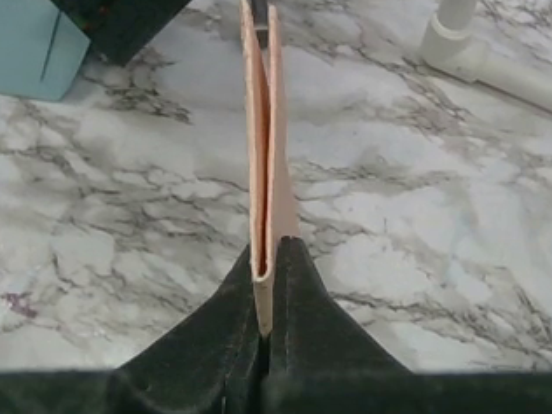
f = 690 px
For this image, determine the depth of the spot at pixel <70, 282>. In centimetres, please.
45.1 centimeters.

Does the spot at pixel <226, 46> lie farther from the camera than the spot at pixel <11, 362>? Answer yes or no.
Yes.

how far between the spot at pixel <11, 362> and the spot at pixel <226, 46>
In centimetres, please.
About 27.4 centimeters, straight-line.

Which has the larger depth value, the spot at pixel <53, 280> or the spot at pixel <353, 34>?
The spot at pixel <353, 34> is further.

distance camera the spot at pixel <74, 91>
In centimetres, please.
About 51.5 centimeters.

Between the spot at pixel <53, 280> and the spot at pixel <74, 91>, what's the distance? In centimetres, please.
Straight line: 14.8 centimeters.

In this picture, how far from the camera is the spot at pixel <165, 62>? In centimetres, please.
It's about 52.9 centimeters away.

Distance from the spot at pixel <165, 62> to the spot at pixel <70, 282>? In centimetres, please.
18.4 centimeters

